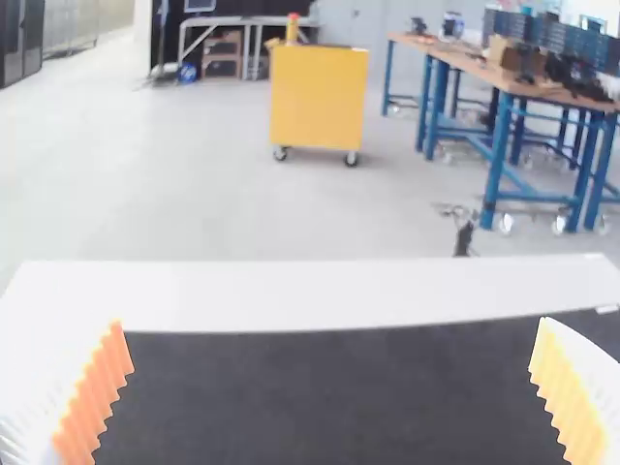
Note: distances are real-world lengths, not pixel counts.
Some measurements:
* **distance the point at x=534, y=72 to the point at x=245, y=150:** 2.15 m
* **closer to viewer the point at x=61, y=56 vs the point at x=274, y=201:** the point at x=274, y=201
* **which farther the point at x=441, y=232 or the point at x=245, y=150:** the point at x=245, y=150
